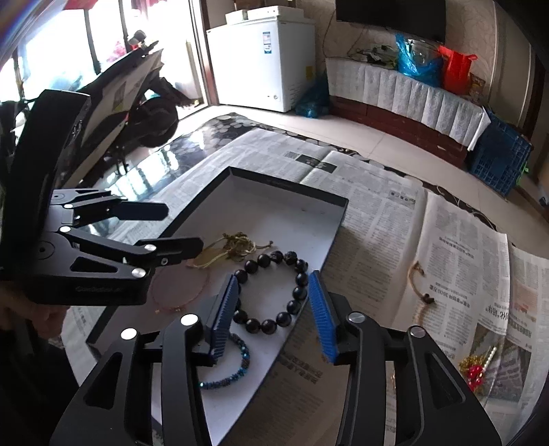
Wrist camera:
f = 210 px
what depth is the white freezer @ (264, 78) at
Around 1352 millimeters.
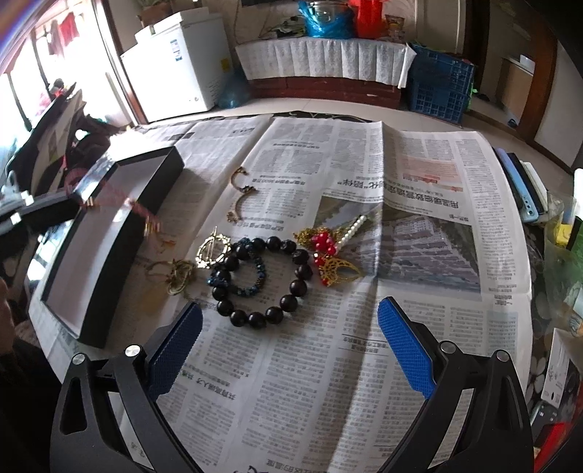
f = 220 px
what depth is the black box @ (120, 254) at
Around 205 millimeters.
